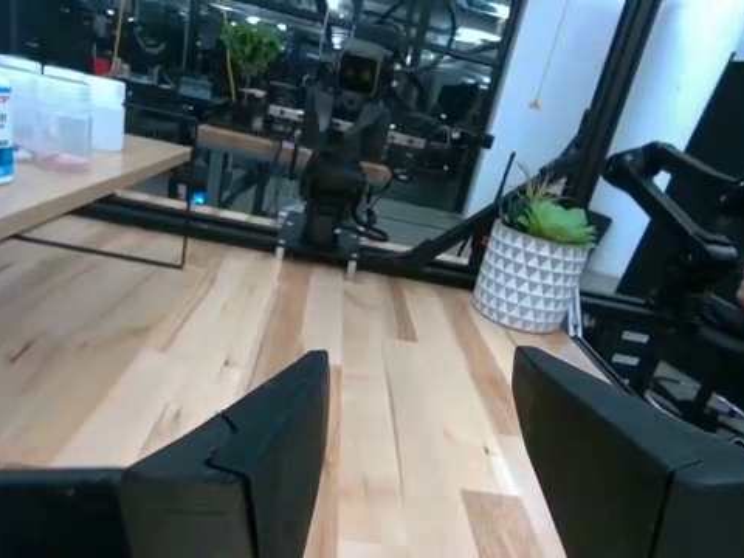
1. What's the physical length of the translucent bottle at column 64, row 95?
Measured along its longest side, the translucent bottle at column 64, row 95 is about 6.2 centimetres.
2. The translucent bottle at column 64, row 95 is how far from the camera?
The estimated depth of the translucent bottle at column 64, row 95 from the camera is 34.4 centimetres.
